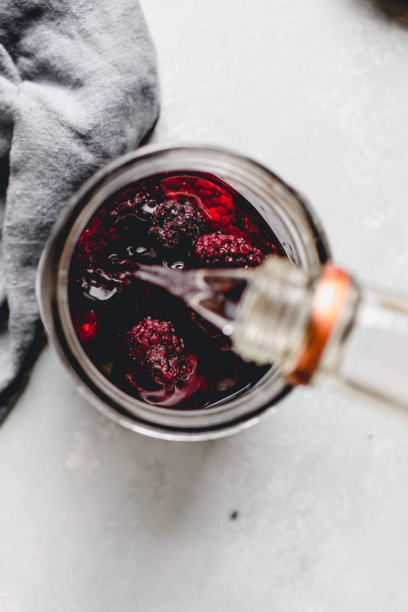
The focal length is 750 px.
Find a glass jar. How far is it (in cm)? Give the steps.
Pixel: (68, 232)
Edges: (120, 423), (222, 149)
Span in the image = √((222 - 120)² + (423 - 149)²) = 292 px
Actual span ≈ 8.6 cm
Distance from the camera = focal length · actual span / span in the image = 750 · 8.6 / 292 = 22.1 cm
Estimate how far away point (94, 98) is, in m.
0.275
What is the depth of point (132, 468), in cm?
29.9
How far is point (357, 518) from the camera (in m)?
0.306
